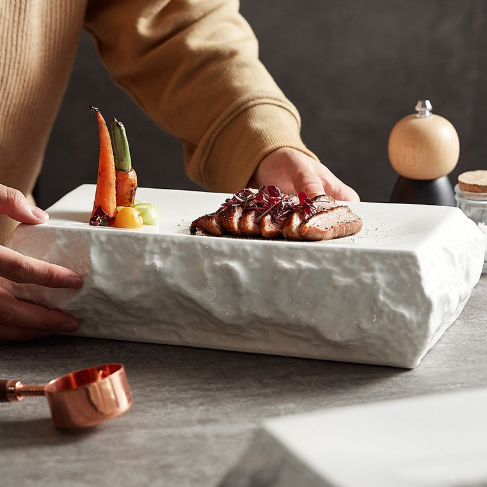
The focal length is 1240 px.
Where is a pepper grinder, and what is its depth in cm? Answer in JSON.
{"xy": [423, 157], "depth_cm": 117.9}
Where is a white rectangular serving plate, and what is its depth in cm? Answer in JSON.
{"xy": [261, 281], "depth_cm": 88.5}
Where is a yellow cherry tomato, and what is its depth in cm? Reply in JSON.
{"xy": [128, 219], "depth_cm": 94.0}
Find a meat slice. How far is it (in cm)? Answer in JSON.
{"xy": [331, 224], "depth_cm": 90.7}
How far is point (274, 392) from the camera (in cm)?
84.7
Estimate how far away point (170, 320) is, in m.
0.923
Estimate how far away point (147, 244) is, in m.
0.906
